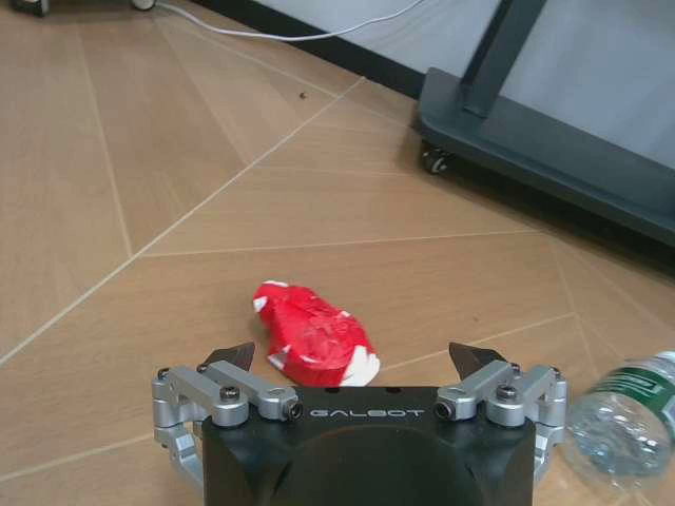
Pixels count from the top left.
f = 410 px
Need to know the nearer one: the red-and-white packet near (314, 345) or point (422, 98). red-and-white packet near (314, 345)
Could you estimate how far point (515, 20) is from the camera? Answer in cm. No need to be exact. 59
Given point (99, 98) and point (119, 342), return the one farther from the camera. point (99, 98)
